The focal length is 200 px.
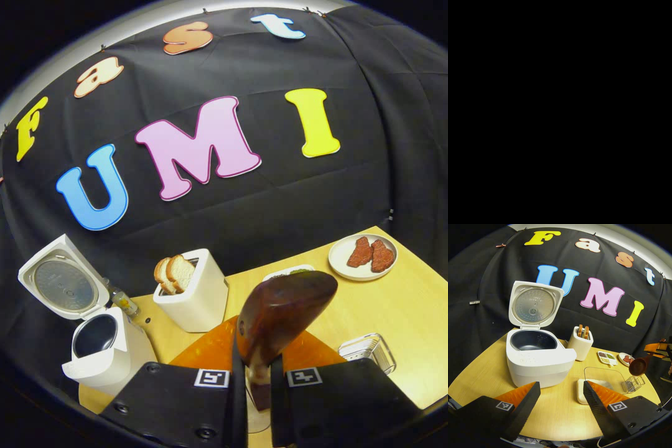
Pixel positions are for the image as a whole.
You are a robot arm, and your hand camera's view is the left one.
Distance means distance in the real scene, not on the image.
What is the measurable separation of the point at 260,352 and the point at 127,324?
45.9 cm

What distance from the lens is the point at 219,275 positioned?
560 millimetres

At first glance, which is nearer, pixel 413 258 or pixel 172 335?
pixel 413 258

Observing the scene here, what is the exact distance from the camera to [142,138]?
1.881 feet

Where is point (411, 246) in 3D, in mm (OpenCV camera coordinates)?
(874, 119, 622)

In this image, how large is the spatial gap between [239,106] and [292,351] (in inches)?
27.31

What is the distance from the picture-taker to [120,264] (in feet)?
2.47

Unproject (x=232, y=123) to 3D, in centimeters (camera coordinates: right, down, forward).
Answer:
(1.6, -37.0, 57.0)

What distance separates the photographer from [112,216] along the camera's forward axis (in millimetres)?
673

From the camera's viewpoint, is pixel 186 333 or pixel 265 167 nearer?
pixel 186 333

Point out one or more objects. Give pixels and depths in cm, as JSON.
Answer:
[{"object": "dark brown wooden spoon", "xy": [282, 309], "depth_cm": 5.9}]

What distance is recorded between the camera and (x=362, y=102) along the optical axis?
0.51m

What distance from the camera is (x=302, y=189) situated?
66.3cm

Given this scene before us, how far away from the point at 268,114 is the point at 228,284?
65.2cm

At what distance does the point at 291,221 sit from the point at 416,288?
0.51 m

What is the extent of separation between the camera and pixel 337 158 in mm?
617

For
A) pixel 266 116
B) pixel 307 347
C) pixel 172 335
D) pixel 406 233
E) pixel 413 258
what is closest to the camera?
pixel 307 347

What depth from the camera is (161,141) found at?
58.4cm
